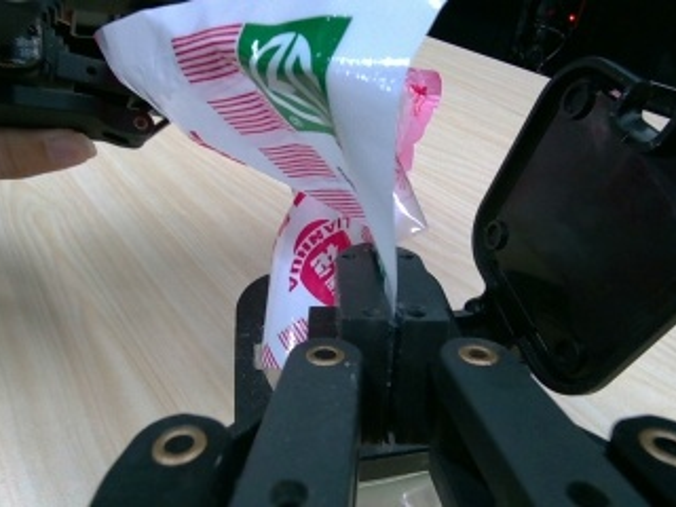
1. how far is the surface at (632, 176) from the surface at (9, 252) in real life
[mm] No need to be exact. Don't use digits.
three hundred thirty-nine millimetres
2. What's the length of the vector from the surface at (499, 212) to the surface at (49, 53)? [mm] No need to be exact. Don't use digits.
one hundred sixty-seven millimetres
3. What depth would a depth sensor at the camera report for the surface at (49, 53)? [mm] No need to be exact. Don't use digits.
one hundred sixty millimetres
